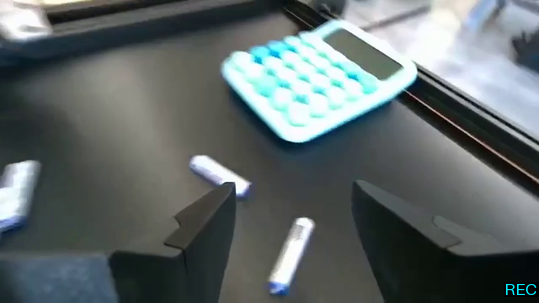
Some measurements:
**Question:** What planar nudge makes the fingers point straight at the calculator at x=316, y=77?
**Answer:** 1.3 in right, 1.3 in up

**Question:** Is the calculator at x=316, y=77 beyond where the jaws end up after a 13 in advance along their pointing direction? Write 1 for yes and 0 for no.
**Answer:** 0

